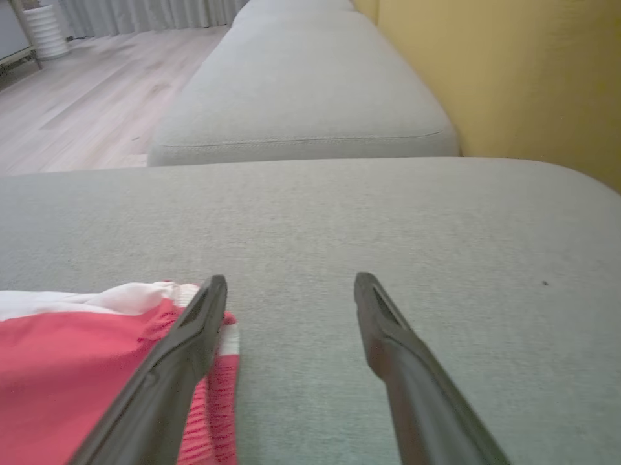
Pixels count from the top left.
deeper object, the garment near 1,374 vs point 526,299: Point 526,299.
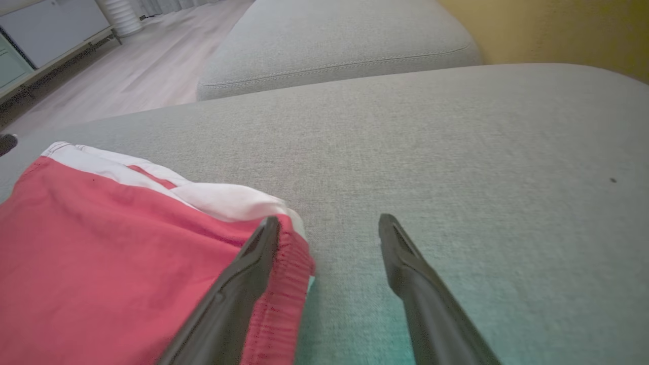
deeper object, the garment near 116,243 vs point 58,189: Point 58,189.
